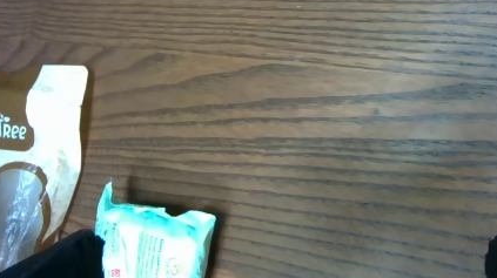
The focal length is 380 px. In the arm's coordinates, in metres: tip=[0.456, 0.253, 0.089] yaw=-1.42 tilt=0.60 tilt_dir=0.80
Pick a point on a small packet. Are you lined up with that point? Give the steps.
Small packet: pixel (158, 243)
Spot straight below the gripper: (379, 191)
Error right in the image ≈ -0.113 m
Error up in the image ≈ -0.031 m
Image right, in the arm's axes = (cos(yaw), sin(yaw)) = (cos(-1.42), sin(-1.42)) = (0.150, -0.989)
Image up, in the arm's axes = (-sin(yaw), cos(yaw)) = (0.989, 0.150)
Move = error right · image right + error up · image up = -0.113 · (0.150, -0.989) + (-0.031) · (0.989, 0.150) = (-0.048, 0.107) m
New position = tip + move = (0.456, 0.253) + (-0.048, 0.107) = (0.408, 0.360) m
Length of the move = √((-0.048)² + 0.107²) = 0.117 m
Lined up (within 0.02 m)? 0.117 ≥ 0.02, so no
